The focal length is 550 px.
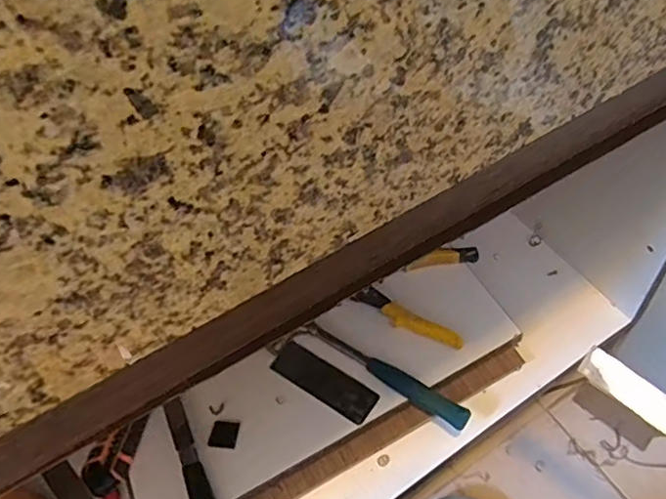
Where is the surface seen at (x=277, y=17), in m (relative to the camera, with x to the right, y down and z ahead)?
(-0.013, -0.055, 0.132)

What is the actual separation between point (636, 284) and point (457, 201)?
18.63 inches

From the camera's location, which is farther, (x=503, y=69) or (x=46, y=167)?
(x=503, y=69)

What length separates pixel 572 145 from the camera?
309 mm

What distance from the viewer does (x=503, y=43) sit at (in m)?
0.175

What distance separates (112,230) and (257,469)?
526mm

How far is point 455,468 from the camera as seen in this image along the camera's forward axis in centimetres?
76.3

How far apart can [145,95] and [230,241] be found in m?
0.056

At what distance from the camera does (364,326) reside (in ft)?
2.236

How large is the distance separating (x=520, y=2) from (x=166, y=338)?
157 millimetres

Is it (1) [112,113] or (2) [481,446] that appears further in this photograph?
(2) [481,446]

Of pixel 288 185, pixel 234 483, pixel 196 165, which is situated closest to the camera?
pixel 196 165

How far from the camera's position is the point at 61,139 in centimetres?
12.7

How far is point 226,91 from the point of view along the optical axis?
13.9 centimetres

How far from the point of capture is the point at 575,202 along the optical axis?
0.659 meters

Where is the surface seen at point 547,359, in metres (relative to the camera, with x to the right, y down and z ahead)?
(0.273, 0.141, 0.677)

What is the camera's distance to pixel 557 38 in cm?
18.7

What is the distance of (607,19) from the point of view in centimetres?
19.3

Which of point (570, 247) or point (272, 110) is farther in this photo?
point (570, 247)

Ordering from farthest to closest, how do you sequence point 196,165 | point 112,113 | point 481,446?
point 481,446 → point 196,165 → point 112,113

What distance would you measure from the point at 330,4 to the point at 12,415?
0.492ft

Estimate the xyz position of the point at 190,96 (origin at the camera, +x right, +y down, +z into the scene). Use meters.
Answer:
(-0.033, -0.036, 0.135)

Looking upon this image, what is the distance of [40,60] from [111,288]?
0.068 metres
